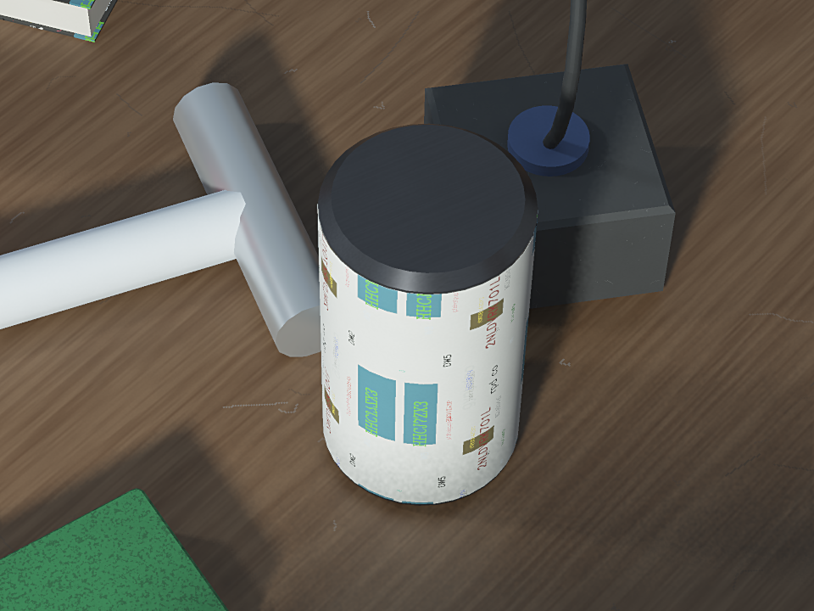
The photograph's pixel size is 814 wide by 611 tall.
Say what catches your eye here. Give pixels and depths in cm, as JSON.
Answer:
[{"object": "can", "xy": [424, 310], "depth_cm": 69.8}]

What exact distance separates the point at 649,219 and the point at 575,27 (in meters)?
0.085

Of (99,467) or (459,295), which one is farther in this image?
(99,467)

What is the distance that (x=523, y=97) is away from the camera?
2.740 ft

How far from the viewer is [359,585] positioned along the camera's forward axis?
0.767 meters

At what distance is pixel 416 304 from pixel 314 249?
13.7 cm

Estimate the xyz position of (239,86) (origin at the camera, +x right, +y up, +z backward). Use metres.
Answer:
(-0.064, 0.083, -0.900)

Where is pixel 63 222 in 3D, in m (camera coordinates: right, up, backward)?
(-0.124, 0.030, -0.858)

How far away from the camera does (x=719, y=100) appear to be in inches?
35.41

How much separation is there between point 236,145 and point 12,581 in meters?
0.190

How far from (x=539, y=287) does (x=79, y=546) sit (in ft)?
0.617

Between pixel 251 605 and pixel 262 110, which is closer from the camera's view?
pixel 251 605

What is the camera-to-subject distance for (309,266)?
0.816 metres

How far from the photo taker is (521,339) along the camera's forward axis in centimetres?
74.3

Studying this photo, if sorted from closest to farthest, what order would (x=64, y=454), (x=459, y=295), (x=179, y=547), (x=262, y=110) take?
1. (x=459, y=295)
2. (x=179, y=547)
3. (x=64, y=454)
4. (x=262, y=110)

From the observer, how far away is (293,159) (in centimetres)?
87.8

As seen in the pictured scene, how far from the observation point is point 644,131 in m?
0.826

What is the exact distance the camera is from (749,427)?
80.7 cm
